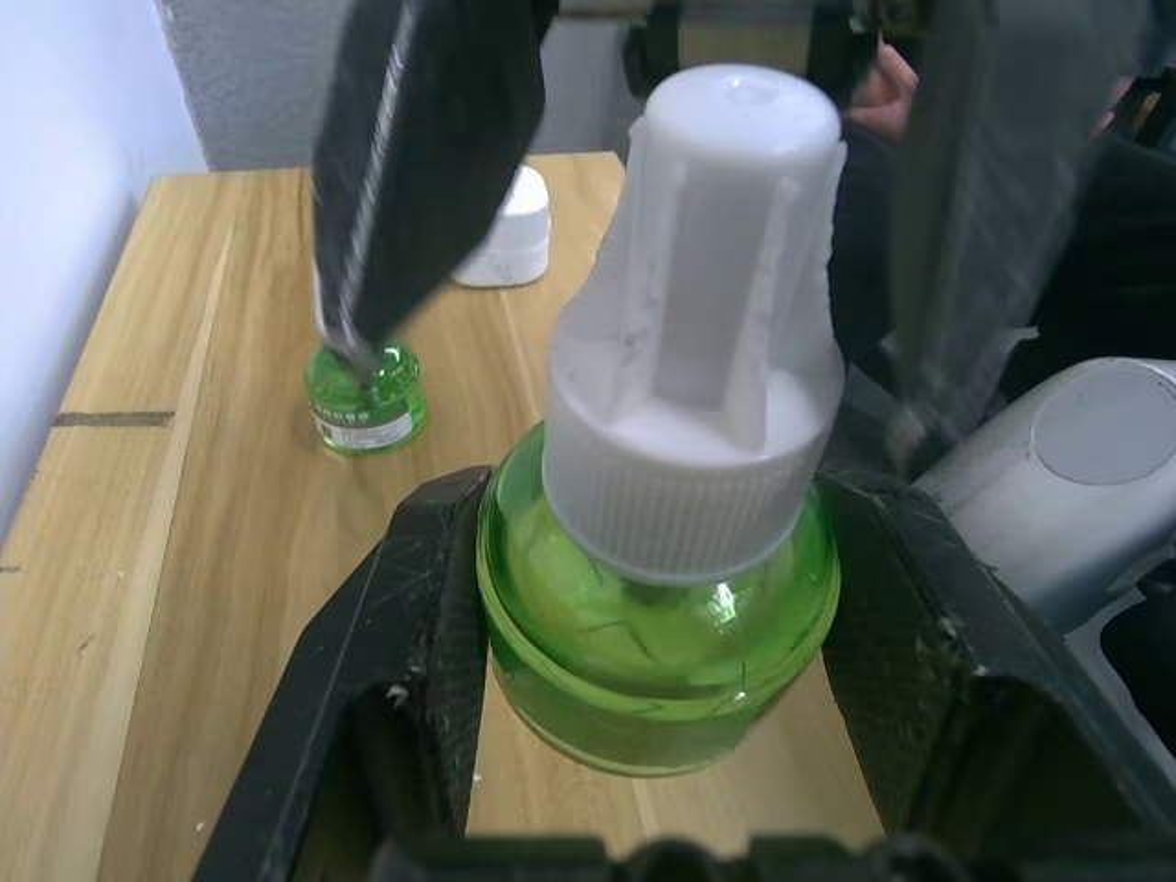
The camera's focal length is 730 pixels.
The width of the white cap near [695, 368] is 2.3 centimeters.
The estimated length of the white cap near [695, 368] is 4.2 centimeters.
